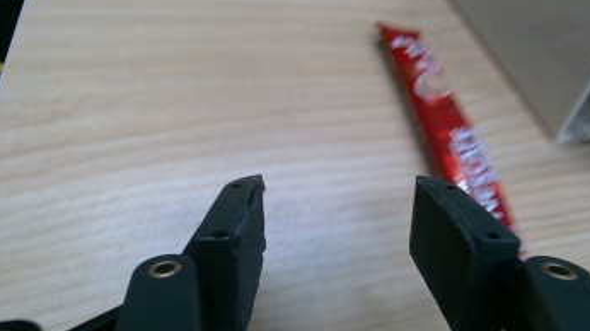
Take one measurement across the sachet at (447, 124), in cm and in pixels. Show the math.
Actual size ~ 1.9 cm
Opposite edges: (423, 136), (467, 116)
Apparent size = sqrt((467 - 423)**2 + (136 - 116)**2) = 48 px
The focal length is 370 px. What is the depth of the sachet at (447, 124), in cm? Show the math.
Depth = focal length * actual size / apparent size = 370 * 1.9 / 48 = 14.6 cm
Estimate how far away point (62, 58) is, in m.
0.161
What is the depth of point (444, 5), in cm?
21.7
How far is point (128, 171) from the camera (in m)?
0.136
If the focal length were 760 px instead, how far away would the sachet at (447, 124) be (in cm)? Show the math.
Depth = focal length * actual size / apparent size = 760 * 1.9 / 48 = 30.1 cm
